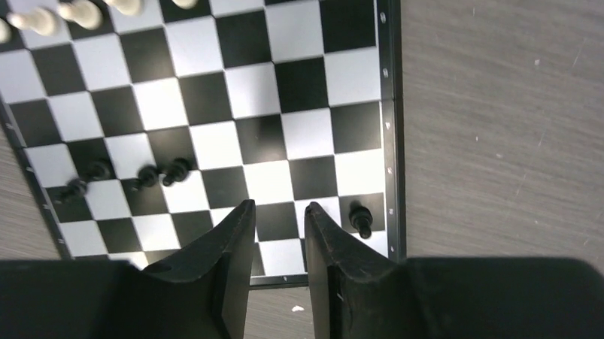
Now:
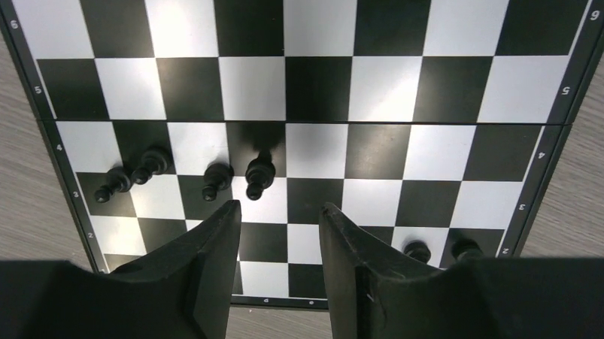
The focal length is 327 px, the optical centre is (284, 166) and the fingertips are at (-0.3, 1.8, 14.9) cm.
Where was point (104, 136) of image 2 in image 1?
[61, 155]
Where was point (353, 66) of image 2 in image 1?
[226, 77]
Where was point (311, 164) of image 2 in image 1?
[216, 157]
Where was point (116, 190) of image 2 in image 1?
[71, 196]
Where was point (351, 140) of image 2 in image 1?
[241, 133]
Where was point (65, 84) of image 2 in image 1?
[29, 120]
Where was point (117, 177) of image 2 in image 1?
[73, 186]
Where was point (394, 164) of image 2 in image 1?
[278, 147]
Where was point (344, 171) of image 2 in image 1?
[242, 158]
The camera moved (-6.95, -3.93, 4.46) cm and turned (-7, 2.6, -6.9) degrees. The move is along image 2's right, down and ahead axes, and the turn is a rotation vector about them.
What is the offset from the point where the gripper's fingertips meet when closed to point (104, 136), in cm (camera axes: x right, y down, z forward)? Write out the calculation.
In image 1: (61, 155)
Lens distortion: small
Without the rotation = (61, 155) rotated by (7, -2.6, 6.9) degrees = (40, 84)
Shift in x = 40 − 104 = -64 px
Pixels from centre = 40 − 284 = -244 px
Depth = (focal length × move right − pixels from centre × move ahead) ÷ shift = (327 × (-6.95) − (-244) × 4.46) ÷ (-64) = (-2272.65 − (-1088.24)) ÷ (-64) = -1184.41 ÷ (-64) = 18.5 cm
Right of the camera = (x − centre x) × depth ÷ focal length = (104 − 284) × 18.5 ÷ 327 = -10.2 cm
Down from the camera = (y − centre y) × depth ÷ focal length = (136 − 166) × 18.5 ÷ 327 = -1.7 cm
From the fingertips = (right, down, depth) − fingertips = (-10.2, -1.7, 18.5) − (-0.3, 1.8, 14.9) = (-9.9, -3.5, 3.6) cm
Between the fingers? no
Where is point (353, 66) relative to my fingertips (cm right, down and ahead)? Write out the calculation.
In image 1: (226, 77)
Lens distortion: small
Without the rotation = (226, 77) rotated by (7, -2.6, 6.9) degrees = (222, 24)
Shift in x = 222 − 353 = -131 px
Pixels from centre = 222 − 284 = -62 px
Depth = (focal length × move right − pixels from centre × move ahead) ÷ shift = (327 × (-6.95) − (-62) × 4.46) ÷ (-131) = (-2272.65 − (-276.52)) ÷ (-131) = -1996.13 ÷ (-131) = 15.2 cm
Right of the camera = (x − centre x) × depth ÷ focal length = (353 − 284) × 15.2 ÷ 327 = 3.2 cm
Down from the camera = (y − centre y) × depth ÷ focal length = (66 − 166) × 15.2 ÷ 327 = -4.6 cm
From the fingertips = (right, down, depth) − fingertips = (3.2, -4.6, 15.2) − (-0.3, 1.8, 14.9) = (3.5, -6.4, 0.3) cm
Between the fingers? no
